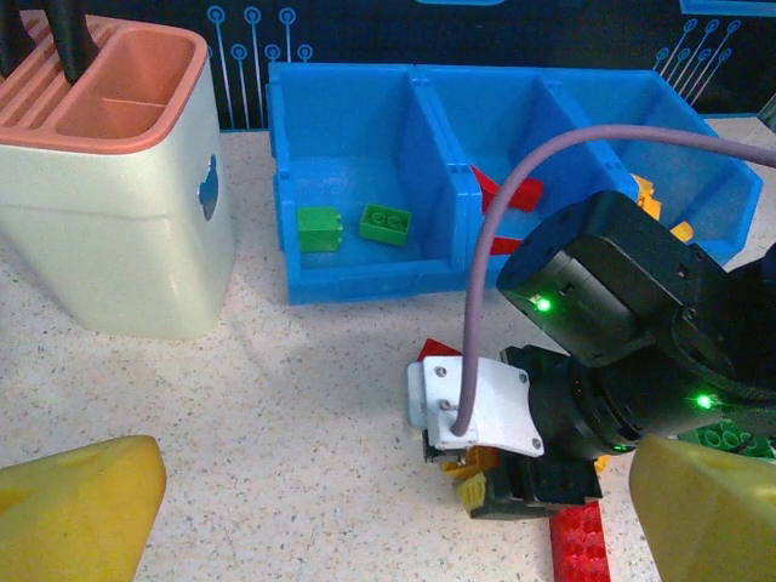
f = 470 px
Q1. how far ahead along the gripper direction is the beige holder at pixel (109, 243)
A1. Projected onto the approach axis, the distance from the fingertips to the beige holder at pixel (109, 243) comes to 206 mm.

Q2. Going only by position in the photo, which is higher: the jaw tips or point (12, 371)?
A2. Point (12, 371) is higher in the photo.

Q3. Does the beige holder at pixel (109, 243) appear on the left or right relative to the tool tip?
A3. Relative to my fingers, the beige holder at pixel (109, 243) is on my left.

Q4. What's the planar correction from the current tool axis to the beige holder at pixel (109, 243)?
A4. The sideways and vertical offset from the gripper's axis to the beige holder at pixel (109, 243) is 181 mm to the left and 35 mm down.

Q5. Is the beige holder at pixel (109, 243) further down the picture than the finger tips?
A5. No.

